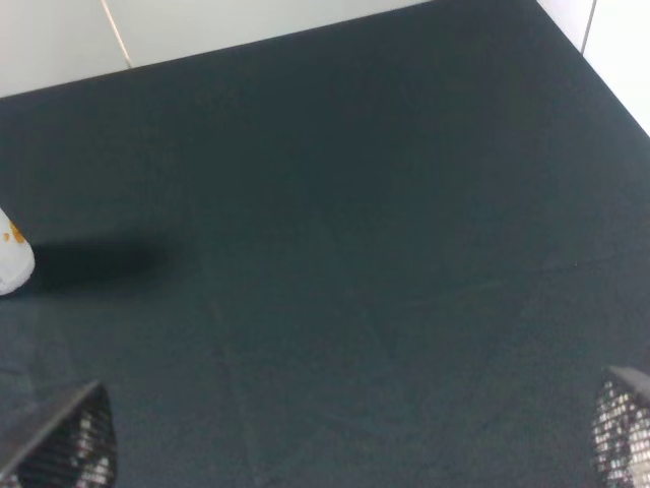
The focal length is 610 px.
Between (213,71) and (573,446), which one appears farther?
(213,71)

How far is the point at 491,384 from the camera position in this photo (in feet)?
1.22

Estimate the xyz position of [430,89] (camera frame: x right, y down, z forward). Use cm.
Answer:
(9.9, -14.5, 56.4)

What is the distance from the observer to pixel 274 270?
448mm

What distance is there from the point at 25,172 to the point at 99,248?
13.0 cm

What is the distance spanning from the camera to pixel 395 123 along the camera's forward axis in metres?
0.54

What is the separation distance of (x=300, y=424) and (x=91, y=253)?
0.731 feet

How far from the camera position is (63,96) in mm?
616

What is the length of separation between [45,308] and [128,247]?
73 mm

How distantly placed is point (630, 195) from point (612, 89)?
12.9 cm

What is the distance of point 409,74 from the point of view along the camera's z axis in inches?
22.92

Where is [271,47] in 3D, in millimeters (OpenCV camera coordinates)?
(-53, -207, 635)

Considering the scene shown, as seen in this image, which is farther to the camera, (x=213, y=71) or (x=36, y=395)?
(x=213, y=71)

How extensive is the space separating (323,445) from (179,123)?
0.34 metres

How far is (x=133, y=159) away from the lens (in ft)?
1.79

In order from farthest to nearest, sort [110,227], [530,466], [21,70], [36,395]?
[21,70]
[110,227]
[36,395]
[530,466]

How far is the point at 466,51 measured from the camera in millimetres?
595

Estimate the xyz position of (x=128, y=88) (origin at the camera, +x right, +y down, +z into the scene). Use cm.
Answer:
(-19.3, -15.8, 61.5)

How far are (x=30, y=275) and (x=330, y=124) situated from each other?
275mm

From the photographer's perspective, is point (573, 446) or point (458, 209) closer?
point (573, 446)

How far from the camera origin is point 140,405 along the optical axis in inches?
15.37

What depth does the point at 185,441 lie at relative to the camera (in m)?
0.37

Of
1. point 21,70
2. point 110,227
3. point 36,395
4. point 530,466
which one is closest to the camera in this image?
point 530,466
